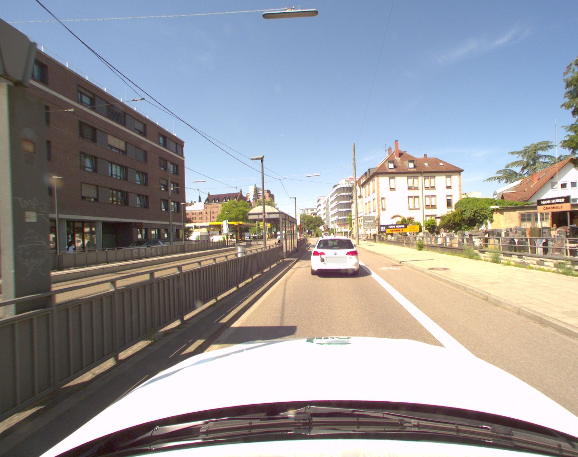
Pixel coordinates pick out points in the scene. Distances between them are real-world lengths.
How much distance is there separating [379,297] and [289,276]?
4.21 m

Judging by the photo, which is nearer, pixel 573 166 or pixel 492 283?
pixel 492 283

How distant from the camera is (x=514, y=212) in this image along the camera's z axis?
1038 inches

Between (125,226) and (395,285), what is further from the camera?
(125,226)

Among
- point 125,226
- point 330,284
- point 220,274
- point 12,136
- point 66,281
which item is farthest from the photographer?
point 125,226

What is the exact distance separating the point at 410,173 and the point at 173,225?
39156mm

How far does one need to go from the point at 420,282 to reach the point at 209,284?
5.89 metres

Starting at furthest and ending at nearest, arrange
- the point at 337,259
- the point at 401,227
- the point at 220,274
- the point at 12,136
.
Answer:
the point at 401,227 → the point at 337,259 → the point at 220,274 → the point at 12,136

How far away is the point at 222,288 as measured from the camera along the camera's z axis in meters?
6.70

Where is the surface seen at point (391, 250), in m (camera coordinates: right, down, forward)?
(7.79, 1.63, 19.96)

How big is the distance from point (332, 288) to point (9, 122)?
21.1 ft

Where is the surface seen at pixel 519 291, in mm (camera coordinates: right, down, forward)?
(5264, 1414, 5671)

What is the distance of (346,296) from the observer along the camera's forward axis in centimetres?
657

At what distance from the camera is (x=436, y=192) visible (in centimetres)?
4528

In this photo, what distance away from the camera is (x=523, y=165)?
70.4m

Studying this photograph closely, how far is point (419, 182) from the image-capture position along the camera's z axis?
45.5 metres

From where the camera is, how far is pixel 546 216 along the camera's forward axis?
2973 centimetres

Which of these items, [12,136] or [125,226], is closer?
[12,136]

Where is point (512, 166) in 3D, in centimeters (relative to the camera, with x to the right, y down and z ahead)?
(6444, -1767, 7203)

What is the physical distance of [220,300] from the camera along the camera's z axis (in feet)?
20.6

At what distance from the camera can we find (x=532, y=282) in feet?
20.8

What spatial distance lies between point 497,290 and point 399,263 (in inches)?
275

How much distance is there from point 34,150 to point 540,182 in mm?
57914
